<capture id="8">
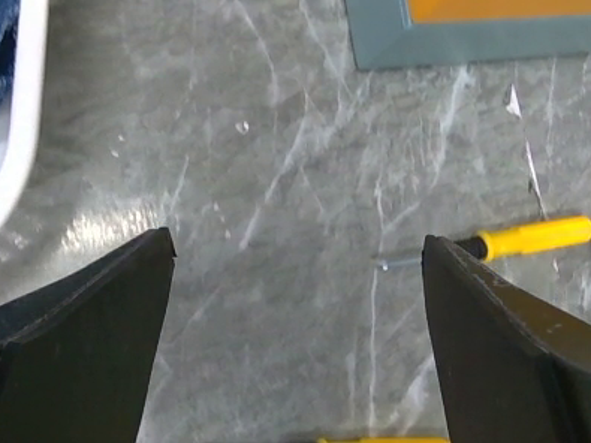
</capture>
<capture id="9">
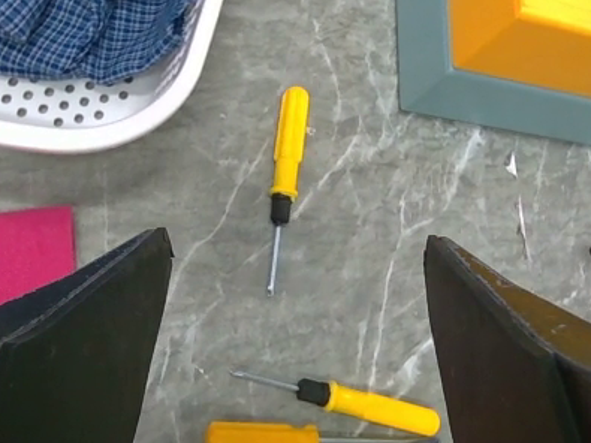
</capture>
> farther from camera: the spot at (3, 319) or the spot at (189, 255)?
The spot at (189, 255) is further away.
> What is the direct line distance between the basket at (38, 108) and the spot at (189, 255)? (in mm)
Estimated: 129 millimetres.
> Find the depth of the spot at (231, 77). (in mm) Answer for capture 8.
Its depth is about 323 millimetres.
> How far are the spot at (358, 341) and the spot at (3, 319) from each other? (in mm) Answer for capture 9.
It comes to 325 millimetres.
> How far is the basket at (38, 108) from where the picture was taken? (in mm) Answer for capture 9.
360 millimetres, roughly.
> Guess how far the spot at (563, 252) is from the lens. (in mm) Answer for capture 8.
About 369 millimetres.
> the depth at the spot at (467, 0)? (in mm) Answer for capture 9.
About 367 millimetres from the camera.
